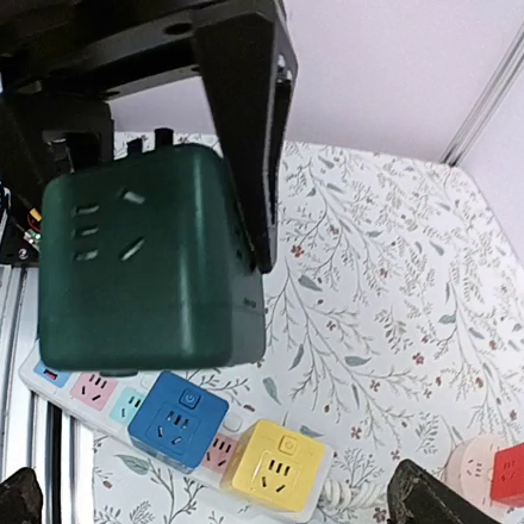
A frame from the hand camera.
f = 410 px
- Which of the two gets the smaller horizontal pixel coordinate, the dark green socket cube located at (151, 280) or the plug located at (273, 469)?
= the dark green socket cube
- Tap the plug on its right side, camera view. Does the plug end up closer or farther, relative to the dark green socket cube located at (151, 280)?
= closer
